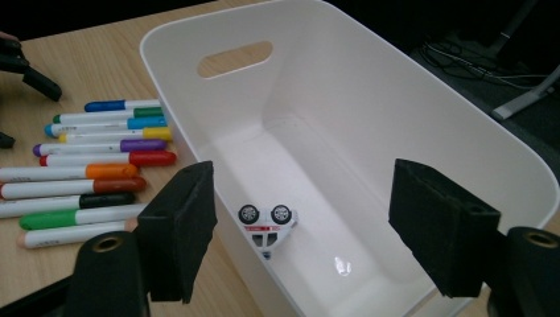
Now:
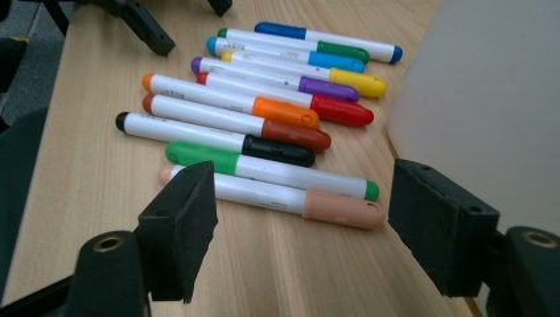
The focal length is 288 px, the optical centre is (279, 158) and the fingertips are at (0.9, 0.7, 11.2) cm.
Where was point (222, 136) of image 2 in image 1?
[62, 201]
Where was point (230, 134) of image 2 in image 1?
[69, 197]
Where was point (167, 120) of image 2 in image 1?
[17, 201]
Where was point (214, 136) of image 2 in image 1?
[56, 202]
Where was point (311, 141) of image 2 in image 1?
[130, 186]
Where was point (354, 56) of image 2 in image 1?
[161, 114]
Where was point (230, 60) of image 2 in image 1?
[65, 140]
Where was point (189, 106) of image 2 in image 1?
[35, 185]
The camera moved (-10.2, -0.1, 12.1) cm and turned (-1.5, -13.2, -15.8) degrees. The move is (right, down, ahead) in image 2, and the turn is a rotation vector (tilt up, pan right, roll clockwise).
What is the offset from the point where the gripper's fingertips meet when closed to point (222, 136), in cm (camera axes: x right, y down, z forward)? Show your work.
Match in image 1: (62, 201)
Lens distortion: small
Without the rotation = (62, 201) rotated by (1.5, 13.2, 15.8) degrees = (150, 144)
Disparity in x = 150 - 222 = -72 px
Pixels from centre = 150 - 279 = -129 px
Depth = (focal length × move right - pixels from centre × move ahead) / disparity = (288 × (-10.2) - (-129) × 12.1) / (-72) = (-2937.6 - (-1560.9)) / (-72) = -1376.7 / (-72) = 19.1 cm
Right of the camera = (x - centre x) × depth / focal length = (222 - 279) × 19.1 / 288 = -3.8 cm
Down from the camera = (y - centre y) × depth / focal length = (136 - 158) × 19.1 / 288 = -1.5 cm
From the fingertips = (right, down, depth) - fingertips = (-3.8, -1.5, 19.1) - (0.9, 0.7, 11.2) = (-4.7, -2.2, 7.9) cm
Between the fingers? no
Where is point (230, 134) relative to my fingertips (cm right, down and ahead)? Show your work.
Match in image 1: (69, 197)
Lens distortion: small
Without the rotation = (69, 197) rotated by (1.5, 13.2, 15.8) degrees = (156, 142)
Disparity in x = 156 - 230 = -74 px
Pixels from centre = 156 - 279 = -123 px
Depth = (focal length × move right - pixels from centre × move ahead) / disparity = (288 × (-10.2) - (-123) × 12.1) / (-74) = (-2937.6 - (-1488.3)) / (-74) = -1449.3 / (-74) = 19.6 cm
Right of the camera = (x - centre x) × depth / focal length = (230 - 279) × 19.6 / 288 = -3.3 cm
Down from the camera = (y - centre y) × depth / focal length = (134 - 158) × 19.6 / 288 = -1.6 cm
From the fingertips = (right, down, depth) - fingertips = (-3.3, -1.6, 19.6) - (0.9, 0.7, 11.2) = (-4.2, -2.3, 8.4) cm
Between the fingers? no
